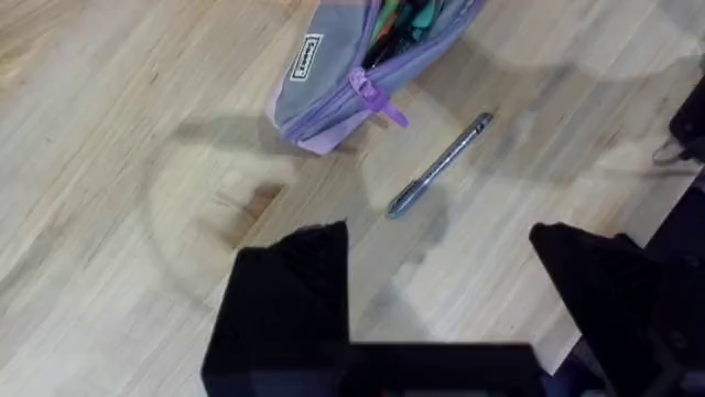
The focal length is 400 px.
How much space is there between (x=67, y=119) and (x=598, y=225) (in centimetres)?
53.3

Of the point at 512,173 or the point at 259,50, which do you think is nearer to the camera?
the point at 259,50

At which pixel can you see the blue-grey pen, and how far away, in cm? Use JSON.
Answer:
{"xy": [442, 165], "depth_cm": 39.6}

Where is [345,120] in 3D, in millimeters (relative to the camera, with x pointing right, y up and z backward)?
(-3, 70, -344)

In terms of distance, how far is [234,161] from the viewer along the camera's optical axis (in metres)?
0.368

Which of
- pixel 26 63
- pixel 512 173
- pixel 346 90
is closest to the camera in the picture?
pixel 346 90

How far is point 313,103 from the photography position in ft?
0.984

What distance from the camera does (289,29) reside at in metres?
0.368

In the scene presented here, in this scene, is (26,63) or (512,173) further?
(512,173)

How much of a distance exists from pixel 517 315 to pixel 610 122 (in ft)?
0.761

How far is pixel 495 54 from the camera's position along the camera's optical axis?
40.5 cm

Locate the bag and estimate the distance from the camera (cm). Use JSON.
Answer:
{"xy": [329, 76], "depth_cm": 29.6}

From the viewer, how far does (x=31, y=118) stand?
337 mm

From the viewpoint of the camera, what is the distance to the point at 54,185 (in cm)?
34.4

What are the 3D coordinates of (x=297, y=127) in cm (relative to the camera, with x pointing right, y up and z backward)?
(-4.0, 5.9, -31.4)

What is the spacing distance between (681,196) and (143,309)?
583 millimetres

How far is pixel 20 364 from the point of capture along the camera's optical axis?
0.349 metres

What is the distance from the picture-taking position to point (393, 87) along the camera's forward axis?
30.3 cm

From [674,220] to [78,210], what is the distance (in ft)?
2.012
